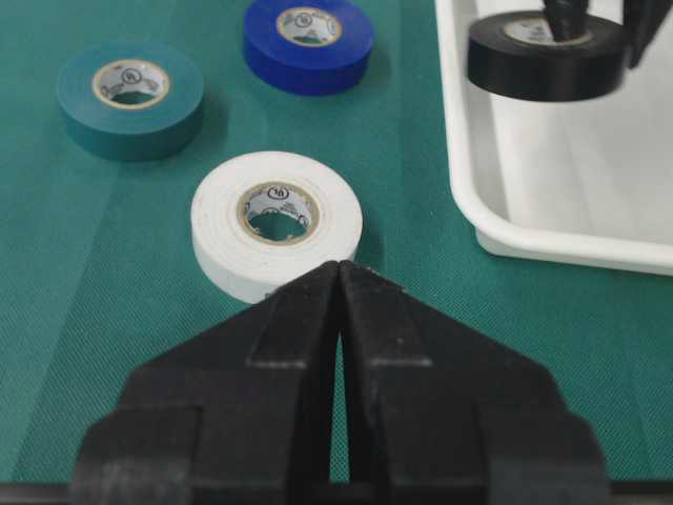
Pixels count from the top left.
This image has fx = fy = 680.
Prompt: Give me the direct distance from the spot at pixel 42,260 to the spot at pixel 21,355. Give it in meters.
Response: 0.046

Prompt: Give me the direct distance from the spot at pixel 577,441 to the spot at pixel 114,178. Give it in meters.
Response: 0.290

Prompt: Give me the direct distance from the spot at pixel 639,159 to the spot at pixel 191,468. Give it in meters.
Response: 0.375

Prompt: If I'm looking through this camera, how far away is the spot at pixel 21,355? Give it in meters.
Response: 0.269

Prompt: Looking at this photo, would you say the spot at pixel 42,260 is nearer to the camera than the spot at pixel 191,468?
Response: No

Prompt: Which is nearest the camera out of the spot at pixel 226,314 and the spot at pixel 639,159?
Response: spot at pixel 226,314

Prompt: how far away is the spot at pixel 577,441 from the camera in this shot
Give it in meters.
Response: 0.080

